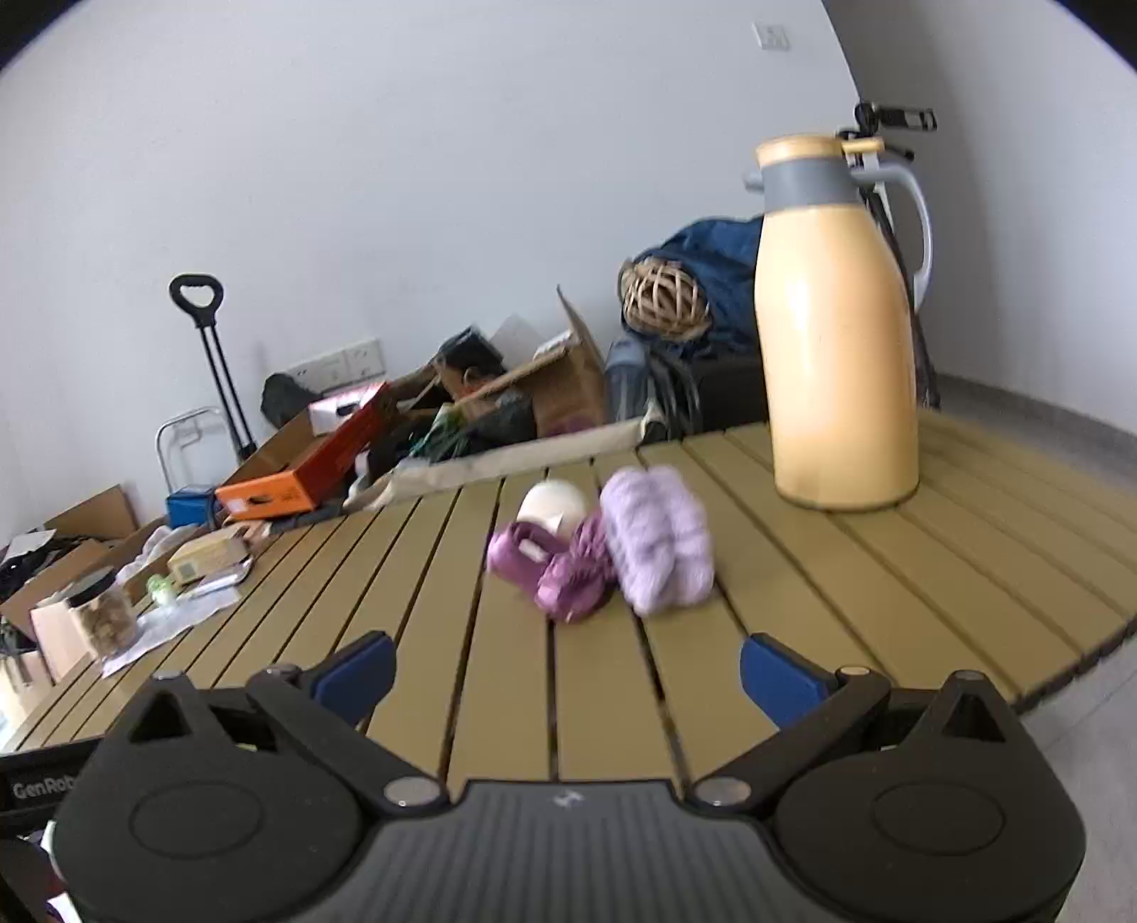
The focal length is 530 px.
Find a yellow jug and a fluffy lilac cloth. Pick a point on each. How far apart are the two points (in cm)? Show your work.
Yellow jug: at (831, 299), depth ≈ 34.7 cm
Fluffy lilac cloth: at (653, 520), depth ≈ 32.5 cm
Gap across the image ≈ 22.4 cm
Depth gap = 34.7 - 32.5 = 2.2 cm
Straight-line distance = √(gap across the image² + depth gap²) = √(22.4² + 2.2²) = 22.5 cm
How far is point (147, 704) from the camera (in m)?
0.062
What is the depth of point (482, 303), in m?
1.157
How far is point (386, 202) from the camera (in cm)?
105.5
